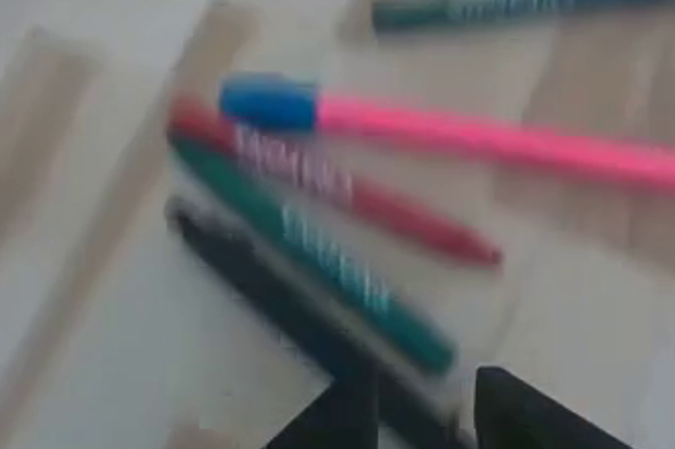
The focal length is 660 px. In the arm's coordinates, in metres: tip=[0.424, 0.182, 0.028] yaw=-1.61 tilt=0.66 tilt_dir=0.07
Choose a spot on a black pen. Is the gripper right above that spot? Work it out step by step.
Black pen: at (261, 275)
Spot straight below the gripper: (425, 411)
Gap right in the image ≈ -0.037 m
Gap up in the image ≈ 0.032 m
Image right, in the arm's axes = (cos(yaw), sin(yaw)) = (cos(-1.61), sin(-1.61)) = (-0.039, -0.999)
Image up, in the arm's axes = (-sin(yaw), cos(yaw)) = (0.999, -0.039)
Move = gap right × image right + gap up × image up = -0.037 × (-0.039, -0.999) + 0.032 × (0.999, -0.039) = (0.033, 0.036) m
Goal = tip + move = (0.424, 0.182) + (0.033, 0.036) = (0.457, 0.218) m
Length of the move = √(0.033² + 0.036²) = 0.049 m
Lined up (within 0.02 m)? 0.049 ≥ 0.02, so no
